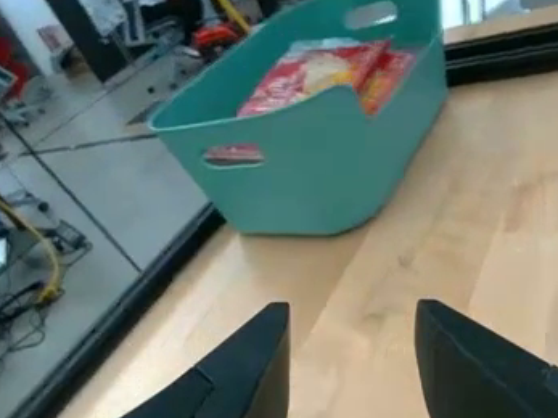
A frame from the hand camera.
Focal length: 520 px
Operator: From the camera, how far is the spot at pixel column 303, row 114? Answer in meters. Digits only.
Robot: 0.339
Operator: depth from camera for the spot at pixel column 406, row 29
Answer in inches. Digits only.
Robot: 20.4
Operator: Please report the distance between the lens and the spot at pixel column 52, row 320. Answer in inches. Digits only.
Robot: 89.3
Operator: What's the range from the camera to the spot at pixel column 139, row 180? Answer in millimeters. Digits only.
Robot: 3271
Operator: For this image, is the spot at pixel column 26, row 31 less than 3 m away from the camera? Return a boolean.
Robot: false
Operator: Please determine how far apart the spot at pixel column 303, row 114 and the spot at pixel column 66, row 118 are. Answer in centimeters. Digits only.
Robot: 510.0
